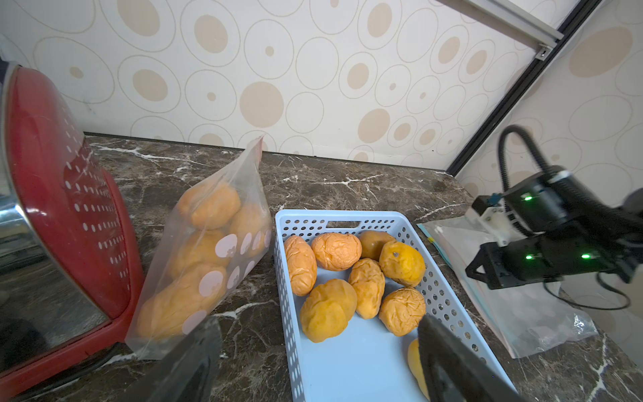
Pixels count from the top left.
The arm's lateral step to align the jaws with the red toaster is eighteen centimetres to the left.
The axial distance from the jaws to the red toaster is seven centimetres.
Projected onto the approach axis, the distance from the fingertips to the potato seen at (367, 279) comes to nineteen centimetres.
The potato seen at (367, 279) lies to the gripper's right.
